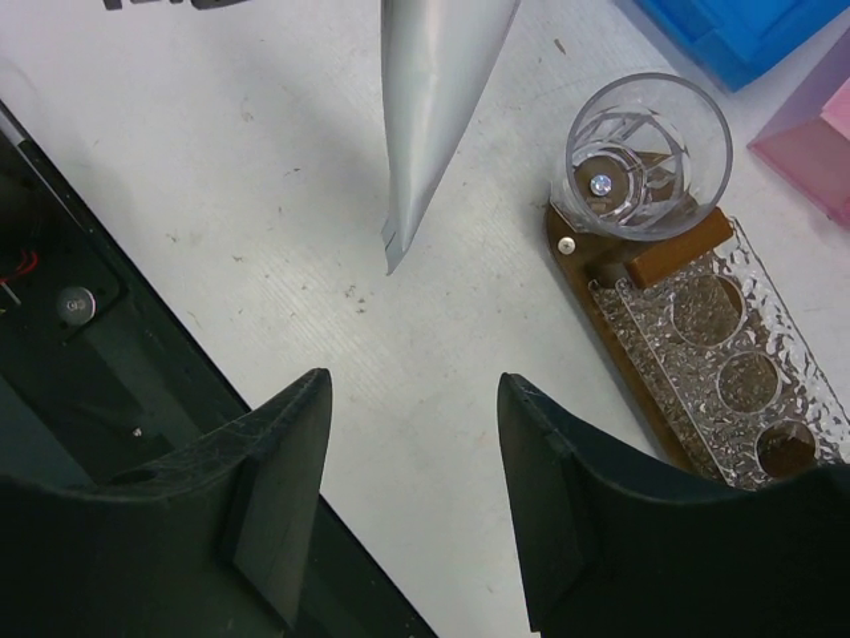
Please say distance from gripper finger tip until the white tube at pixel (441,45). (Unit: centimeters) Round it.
~9 centimeters.
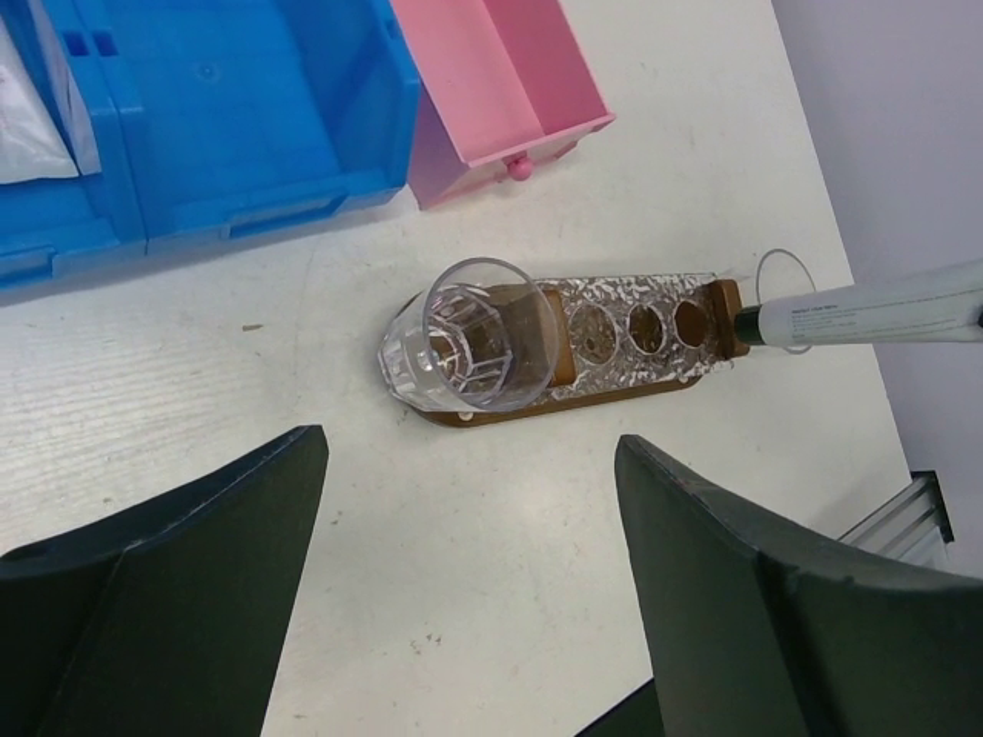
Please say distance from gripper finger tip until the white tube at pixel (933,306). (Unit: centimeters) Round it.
~30 centimeters.
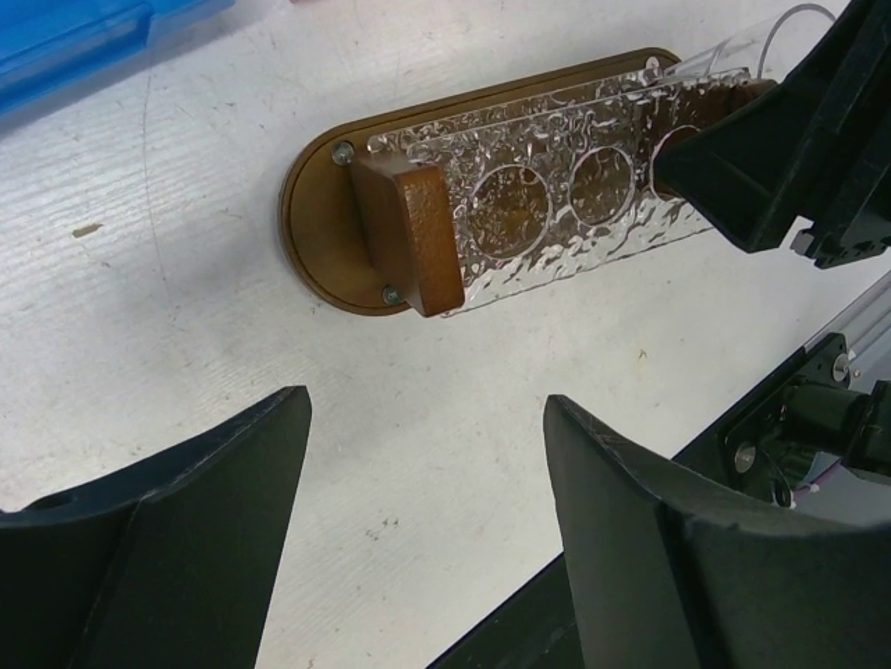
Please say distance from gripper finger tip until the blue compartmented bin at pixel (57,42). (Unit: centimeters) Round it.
~18 centimeters.
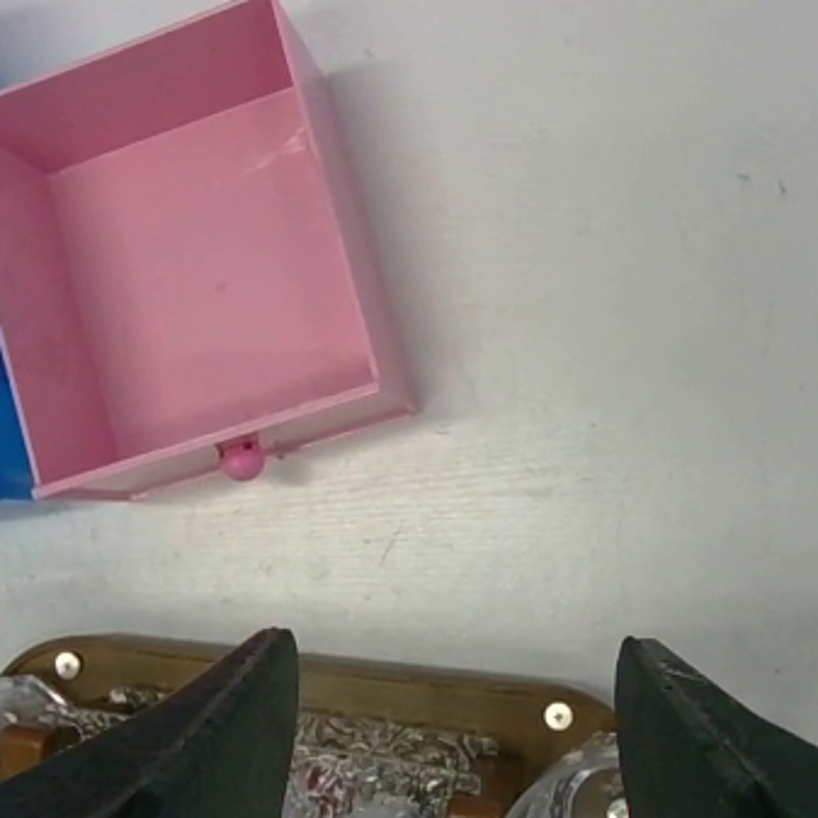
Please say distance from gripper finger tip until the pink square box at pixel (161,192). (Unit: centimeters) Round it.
~38 centimeters.
